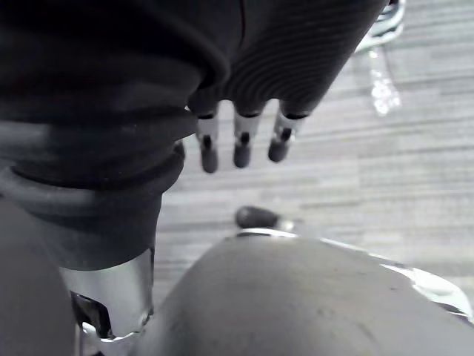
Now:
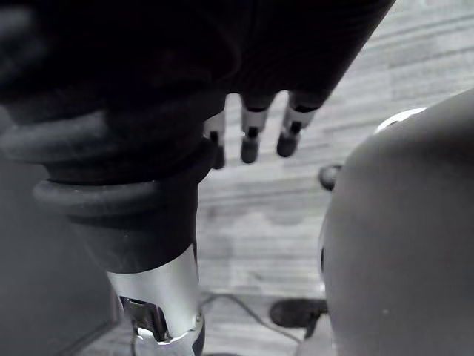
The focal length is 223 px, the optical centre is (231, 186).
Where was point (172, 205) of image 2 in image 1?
on the gripper
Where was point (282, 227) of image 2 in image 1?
hidden
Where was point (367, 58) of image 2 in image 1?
[339, 146]
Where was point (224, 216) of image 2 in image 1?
hidden
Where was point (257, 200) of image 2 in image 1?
hidden
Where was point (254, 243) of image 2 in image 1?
hidden
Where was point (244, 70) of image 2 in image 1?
on the gripper
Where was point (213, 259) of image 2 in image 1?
hidden
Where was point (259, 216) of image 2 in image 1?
hidden
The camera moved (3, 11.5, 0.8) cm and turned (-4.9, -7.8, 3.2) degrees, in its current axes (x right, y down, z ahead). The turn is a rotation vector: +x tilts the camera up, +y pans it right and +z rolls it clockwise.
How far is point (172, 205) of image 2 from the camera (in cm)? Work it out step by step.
In image 1: it moves with the camera, so can't triangulate
Estimated depth ~ 6.4 cm
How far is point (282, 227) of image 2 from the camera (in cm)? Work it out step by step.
In image 1: hidden, so can't triangulate
Estimated depth ~ 53.3 cm
